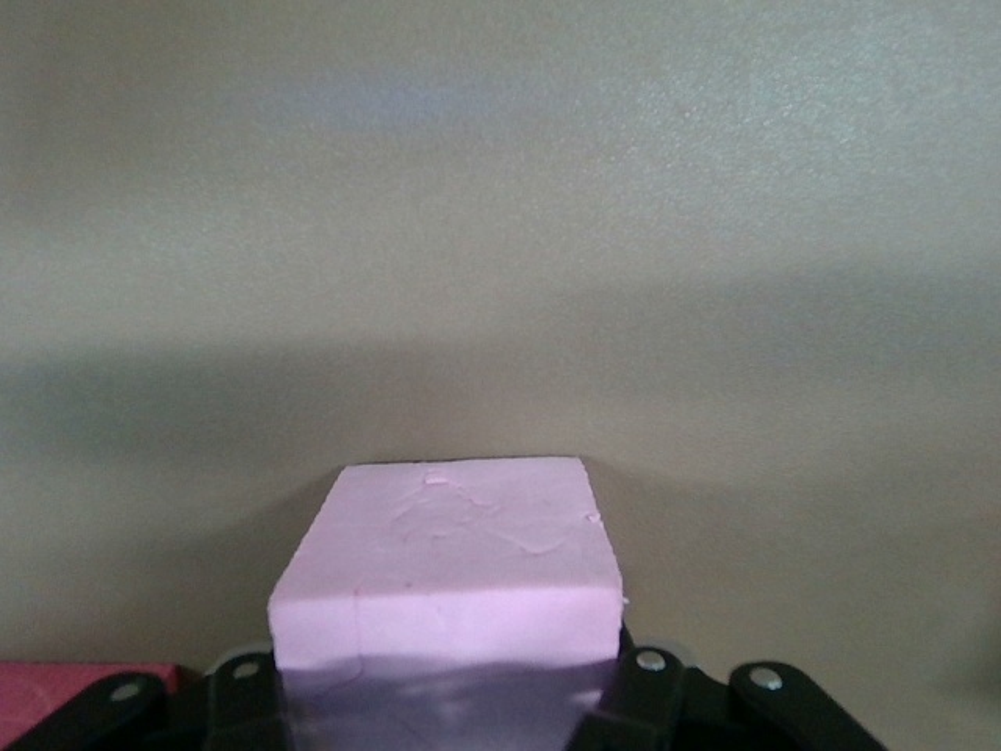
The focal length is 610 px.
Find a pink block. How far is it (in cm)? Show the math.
Pixel: (446, 606)
Opposite edges: (269, 603), (621, 603)
Apparent size = 621 - 269 = 352 px
Physical size: about 6.1 cm
Depth = focal length * physical size / apparent size = 610 * 6.1 / 352 = 10.6 cm
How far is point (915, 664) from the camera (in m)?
0.181
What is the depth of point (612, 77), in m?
0.147
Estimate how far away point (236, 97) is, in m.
0.147
